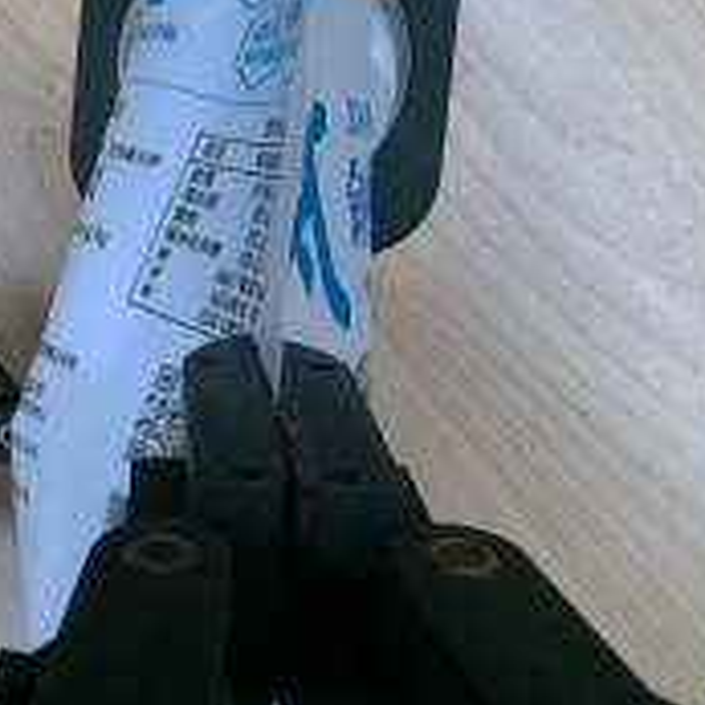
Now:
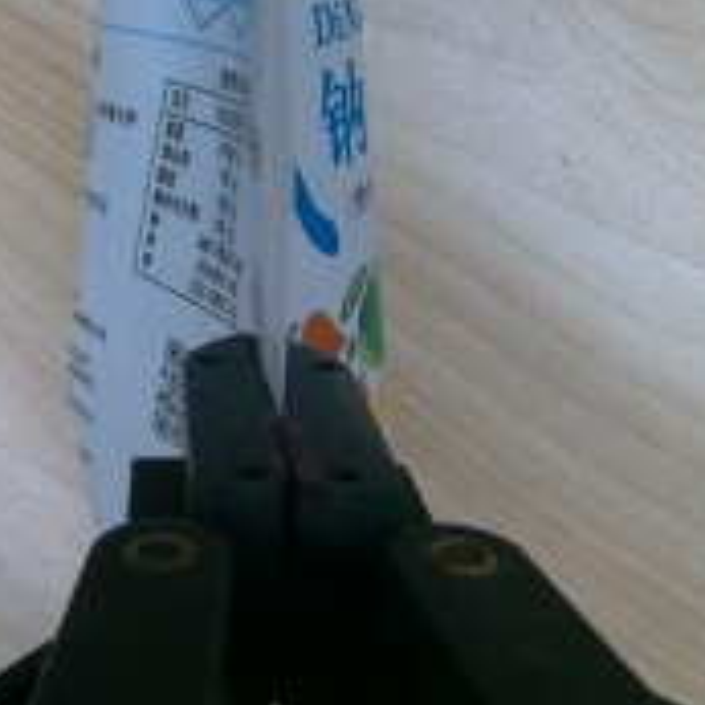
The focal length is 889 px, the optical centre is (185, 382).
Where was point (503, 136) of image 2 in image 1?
out of view
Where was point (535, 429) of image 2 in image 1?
out of view
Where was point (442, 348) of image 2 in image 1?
out of view
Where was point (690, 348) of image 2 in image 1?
out of view
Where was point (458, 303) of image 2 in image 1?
out of view
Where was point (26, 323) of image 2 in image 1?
hidden
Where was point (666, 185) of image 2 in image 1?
out of view
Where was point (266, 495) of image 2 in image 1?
on the gripper
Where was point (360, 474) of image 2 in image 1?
on the gripper
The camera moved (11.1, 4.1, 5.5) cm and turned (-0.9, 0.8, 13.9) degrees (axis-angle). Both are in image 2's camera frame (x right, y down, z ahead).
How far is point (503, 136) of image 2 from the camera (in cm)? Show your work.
Match in image 1: out of view, so can't triangulate
Depth by eye: about 19.5 cm
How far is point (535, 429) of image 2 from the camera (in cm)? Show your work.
Match in image 1: out of view, so can't triangulate
Depth by eye: about 20.0 cm
